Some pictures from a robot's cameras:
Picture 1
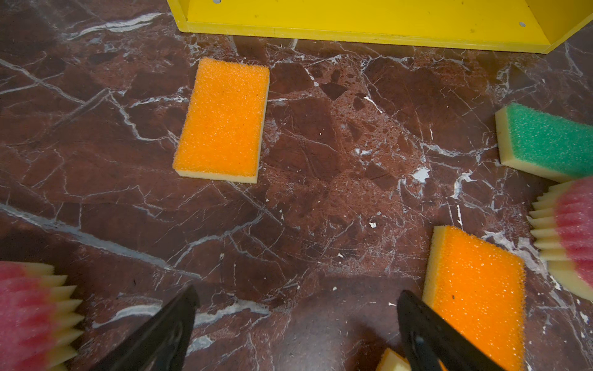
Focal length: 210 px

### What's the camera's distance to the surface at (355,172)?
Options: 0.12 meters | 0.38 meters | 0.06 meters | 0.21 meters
0.21 meters

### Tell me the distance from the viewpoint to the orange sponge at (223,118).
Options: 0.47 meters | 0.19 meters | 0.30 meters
0.19 meters

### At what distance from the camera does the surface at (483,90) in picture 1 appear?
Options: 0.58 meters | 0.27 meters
0.27 meters

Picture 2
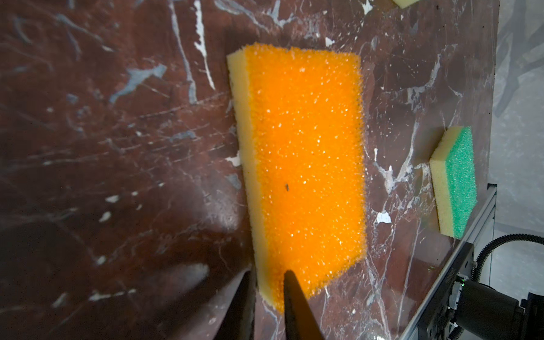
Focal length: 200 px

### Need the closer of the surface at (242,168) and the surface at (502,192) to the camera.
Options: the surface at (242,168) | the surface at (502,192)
the surface at (242,168)

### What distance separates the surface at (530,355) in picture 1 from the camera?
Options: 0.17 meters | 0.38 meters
0.17 meters

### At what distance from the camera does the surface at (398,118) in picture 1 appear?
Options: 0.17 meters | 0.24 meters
0.24 meters

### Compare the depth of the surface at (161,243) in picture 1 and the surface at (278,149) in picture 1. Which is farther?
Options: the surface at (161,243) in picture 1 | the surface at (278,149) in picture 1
the surface at (278,149) in picture 1

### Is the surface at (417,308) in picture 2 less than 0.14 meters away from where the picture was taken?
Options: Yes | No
No

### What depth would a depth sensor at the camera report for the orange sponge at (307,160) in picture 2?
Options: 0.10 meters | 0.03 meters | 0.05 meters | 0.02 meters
0.10 meters

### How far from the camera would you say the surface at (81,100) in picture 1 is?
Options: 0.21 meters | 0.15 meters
0.21 meters

